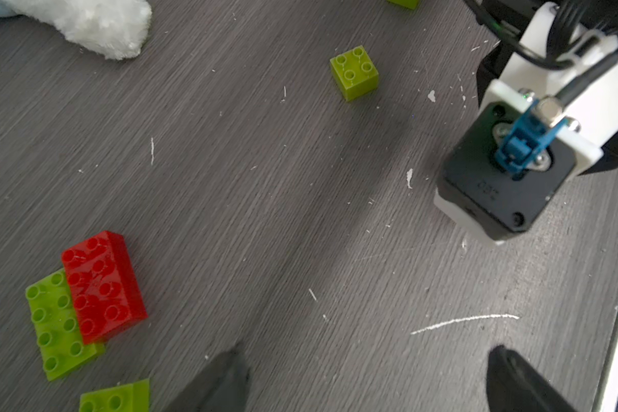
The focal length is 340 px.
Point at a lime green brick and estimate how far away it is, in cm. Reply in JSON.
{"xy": [64, 352], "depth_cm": 22.4}
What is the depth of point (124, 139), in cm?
28.5
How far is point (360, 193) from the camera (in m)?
0.272
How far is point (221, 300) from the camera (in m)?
0.246
